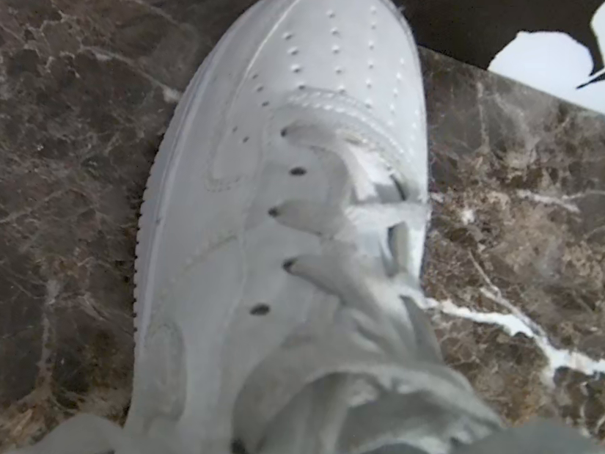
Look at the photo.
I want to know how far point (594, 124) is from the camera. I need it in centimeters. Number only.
36.7

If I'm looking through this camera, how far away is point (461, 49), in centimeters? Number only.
32.2

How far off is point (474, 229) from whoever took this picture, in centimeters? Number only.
28.3

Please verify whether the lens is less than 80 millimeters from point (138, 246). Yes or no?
No.

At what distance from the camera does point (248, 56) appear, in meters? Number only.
0.193

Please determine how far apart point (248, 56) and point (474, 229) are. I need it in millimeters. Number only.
150

